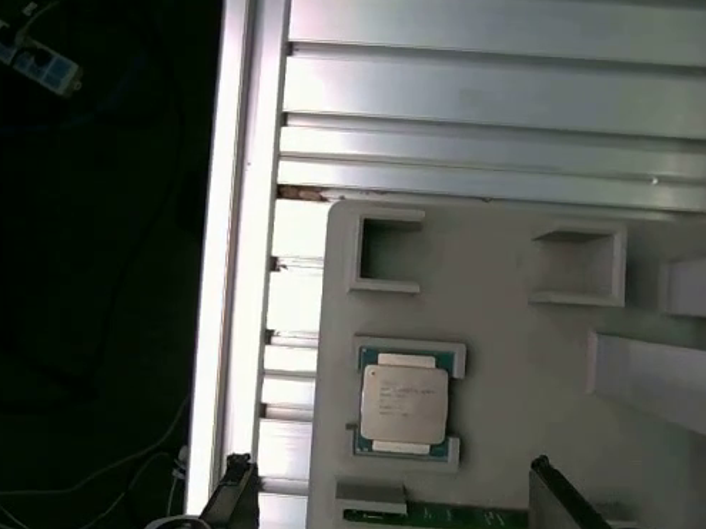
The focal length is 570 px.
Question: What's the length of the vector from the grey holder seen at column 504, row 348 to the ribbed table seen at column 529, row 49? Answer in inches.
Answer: 6.4

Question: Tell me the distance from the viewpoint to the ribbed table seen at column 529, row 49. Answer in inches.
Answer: 12.2

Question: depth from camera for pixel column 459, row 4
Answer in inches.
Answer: 12.3

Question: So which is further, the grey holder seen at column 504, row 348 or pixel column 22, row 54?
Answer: pixel column 22, row 54

